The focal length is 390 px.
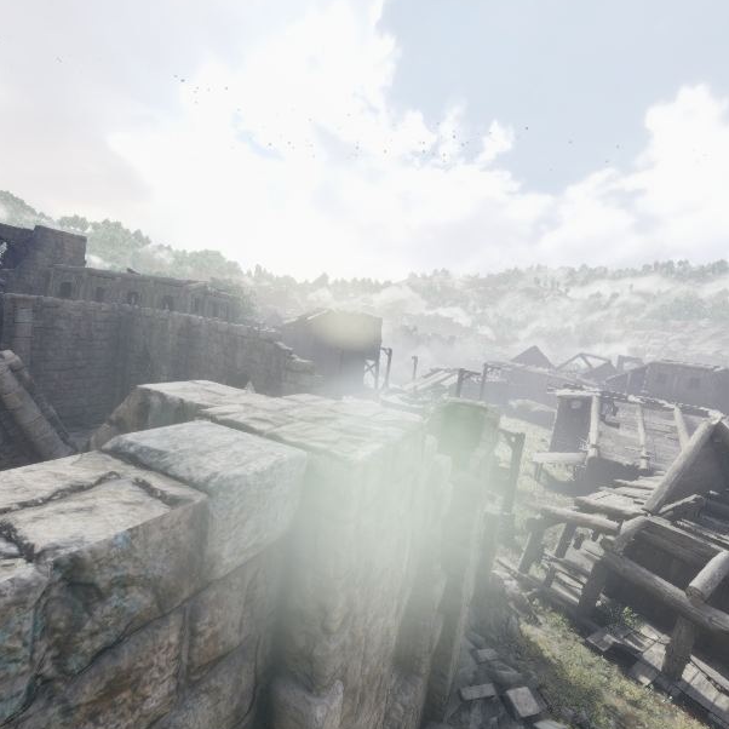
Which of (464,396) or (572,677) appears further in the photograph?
(464,396)

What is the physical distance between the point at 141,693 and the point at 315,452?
3.87 ft

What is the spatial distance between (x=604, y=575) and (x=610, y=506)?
10.1ft

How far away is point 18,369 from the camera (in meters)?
12.4

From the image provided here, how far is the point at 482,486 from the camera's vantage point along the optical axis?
7006 millimetres

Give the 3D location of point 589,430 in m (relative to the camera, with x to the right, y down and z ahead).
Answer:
(16.12, 4.75, 27.95)

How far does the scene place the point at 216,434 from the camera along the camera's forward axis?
7.33 ft

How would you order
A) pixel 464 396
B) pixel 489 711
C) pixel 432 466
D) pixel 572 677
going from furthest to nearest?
pixel 464 396 > pixel 572 677 > pixel 489 711 > pixel 432 466

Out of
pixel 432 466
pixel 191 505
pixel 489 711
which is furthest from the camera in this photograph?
pixel 489 711

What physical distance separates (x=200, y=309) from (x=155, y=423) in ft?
83.7

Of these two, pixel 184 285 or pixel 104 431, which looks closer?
pixel 104 431

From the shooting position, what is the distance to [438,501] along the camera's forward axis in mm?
5520

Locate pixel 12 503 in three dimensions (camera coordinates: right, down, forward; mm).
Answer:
(-1259, 497, 1397)

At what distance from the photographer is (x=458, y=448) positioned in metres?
8.00

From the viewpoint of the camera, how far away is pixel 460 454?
785 centimetres

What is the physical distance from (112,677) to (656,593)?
46.4ft

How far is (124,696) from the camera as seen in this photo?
144cm

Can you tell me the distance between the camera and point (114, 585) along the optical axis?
1.33 metres

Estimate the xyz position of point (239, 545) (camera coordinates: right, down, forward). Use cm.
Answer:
(-56, 81, 175)

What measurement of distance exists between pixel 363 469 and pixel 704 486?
20729 mm

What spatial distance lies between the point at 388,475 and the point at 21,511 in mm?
1818

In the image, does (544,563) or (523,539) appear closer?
(544,563)

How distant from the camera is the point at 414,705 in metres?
6.57
